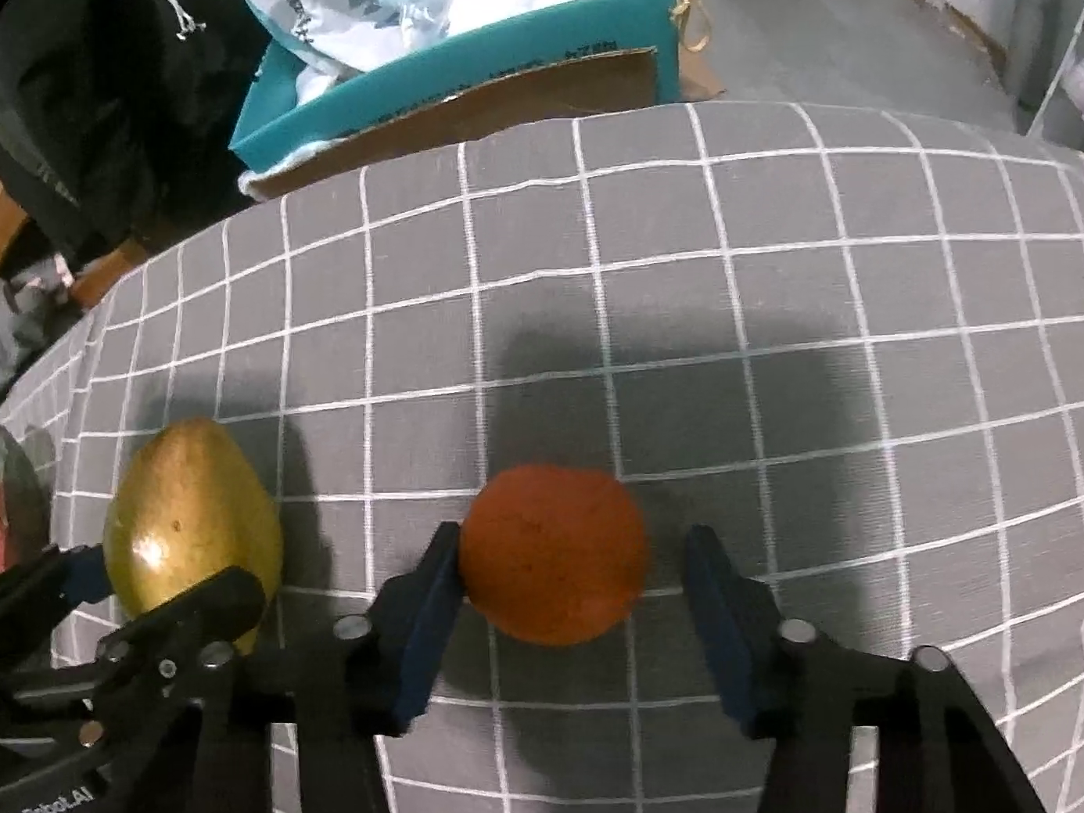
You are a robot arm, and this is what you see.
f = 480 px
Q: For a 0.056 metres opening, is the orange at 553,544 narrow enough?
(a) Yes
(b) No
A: (a)
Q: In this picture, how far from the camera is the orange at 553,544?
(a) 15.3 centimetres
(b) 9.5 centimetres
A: (b)
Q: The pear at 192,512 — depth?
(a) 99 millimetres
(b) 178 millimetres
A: (a)
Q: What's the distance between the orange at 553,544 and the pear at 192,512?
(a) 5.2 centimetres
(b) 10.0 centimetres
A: (b)
